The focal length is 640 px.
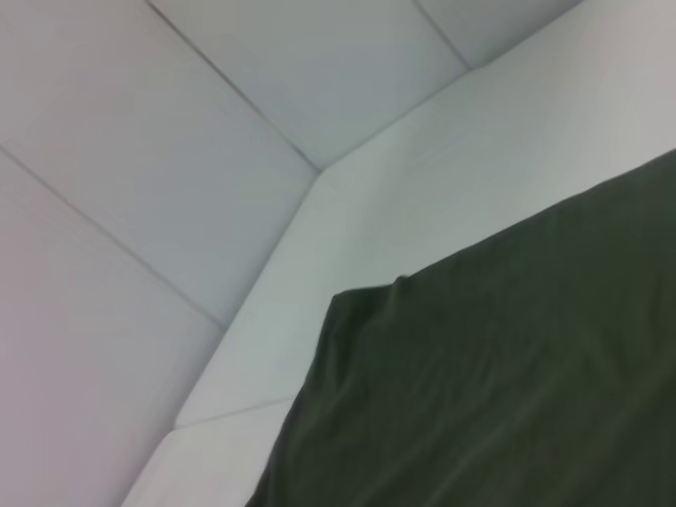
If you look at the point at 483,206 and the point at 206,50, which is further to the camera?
the point at 206,50

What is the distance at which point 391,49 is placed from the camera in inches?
41.05

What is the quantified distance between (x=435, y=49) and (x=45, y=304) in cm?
70.2

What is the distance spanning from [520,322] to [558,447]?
0.427 ft

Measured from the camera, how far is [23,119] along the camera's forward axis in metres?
0.979

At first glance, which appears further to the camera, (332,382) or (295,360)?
(295,360)

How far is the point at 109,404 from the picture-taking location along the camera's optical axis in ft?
3.095

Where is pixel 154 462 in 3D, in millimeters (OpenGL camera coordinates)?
(-265, -288, -904)

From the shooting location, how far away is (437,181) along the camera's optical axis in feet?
2.712

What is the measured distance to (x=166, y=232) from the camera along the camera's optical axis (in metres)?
1.076

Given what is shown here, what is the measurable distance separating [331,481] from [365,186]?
22.48 inches

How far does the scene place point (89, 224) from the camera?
100.0cm

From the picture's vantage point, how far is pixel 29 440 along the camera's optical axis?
2.839 feet

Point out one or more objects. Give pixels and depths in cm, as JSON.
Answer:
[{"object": "white counter", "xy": [498, 158], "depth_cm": 73.9}, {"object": "shirt", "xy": [476, 391], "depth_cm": 48.8}]

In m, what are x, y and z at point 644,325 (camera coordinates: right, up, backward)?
(0.192, -0.044, -0.412)

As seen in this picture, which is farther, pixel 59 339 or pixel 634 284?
pixel 59 339

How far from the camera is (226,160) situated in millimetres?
1181

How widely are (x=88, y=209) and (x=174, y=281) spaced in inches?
6.86
